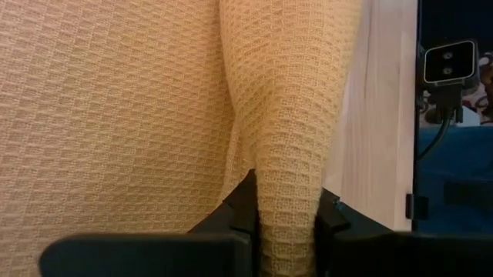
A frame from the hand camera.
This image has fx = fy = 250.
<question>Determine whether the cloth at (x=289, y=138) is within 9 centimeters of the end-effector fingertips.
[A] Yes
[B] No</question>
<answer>[A] Yes</answer>
